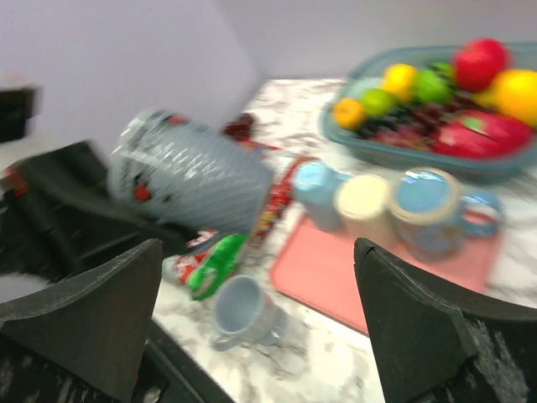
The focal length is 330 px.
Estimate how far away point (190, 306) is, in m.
0.63
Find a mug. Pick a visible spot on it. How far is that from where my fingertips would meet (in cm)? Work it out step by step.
Where the fingertips would meet: at (257, 246), depth ≈ 14.9 cm
Mug: at (265, 321), depth ≈ 46.1 cm
Ahead = object depth − fingertip depth = 46.1 − 14.9 = 31.2 cm
Right of the fingertips ≈ -0.1 cm
Down from the fingertips ≈ 14.5 cm
Straight-line distance = √(ahead² + right² + down²) = √(31.2² + (-0.1)² + 14.5²) = 34.4 cm
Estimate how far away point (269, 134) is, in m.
0.84
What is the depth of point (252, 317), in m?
0.53
